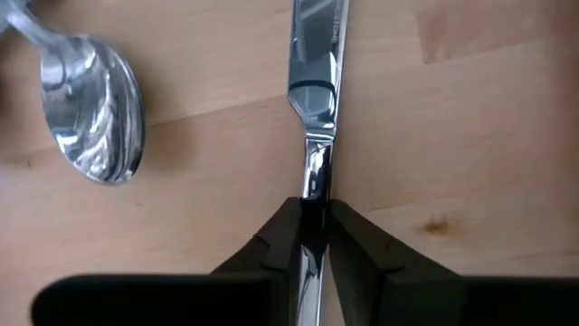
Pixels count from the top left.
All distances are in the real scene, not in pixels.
how far away is the spot at (343, 42) from the spot at (334, 225)
Roughly is fine. Reply in plain English.
The actual distance between the spot at (334, 225) and the spot at (343, 42) is close to 2 inches.
the depth at the spot at (334, 225)? Roughly is fine. Reply in plain English.
The spot at (334, 225) is at a depth of 4 inches.
distance camera the spot at (418, 151)
Roughly is fine. Reply in plain English.
In this image, the depth of the spot at (418, 151) is roughly 4 inches.
Say the depth of the spot at (210, 88). Roughly is fine. Reply in plain English.
From the viewpoint of this photo, the spot at (210, 88) is 4 inches away.
